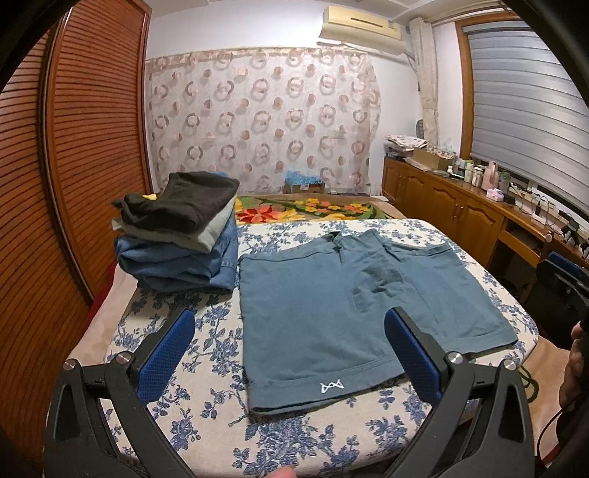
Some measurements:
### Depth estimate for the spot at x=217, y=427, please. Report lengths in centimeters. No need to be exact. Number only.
15

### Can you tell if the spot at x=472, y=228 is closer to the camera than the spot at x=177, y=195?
no

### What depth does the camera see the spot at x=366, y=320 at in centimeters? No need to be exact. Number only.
27

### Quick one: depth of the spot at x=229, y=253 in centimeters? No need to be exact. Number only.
35

